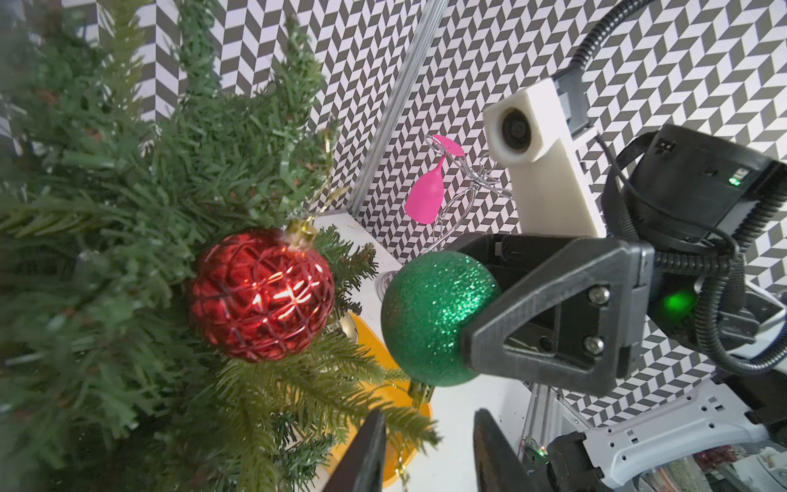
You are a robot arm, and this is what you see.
- How far forward until the jaws are level with the red bauble at pixel (263,289)?
a: 1.6 inches
b: 0.9 inches
- b
- Give the horizontal offset in the image from the fingertips to the red bauble at pixel (263,289).
a: 2.1 inches right
b: 2.1 inches left
- b
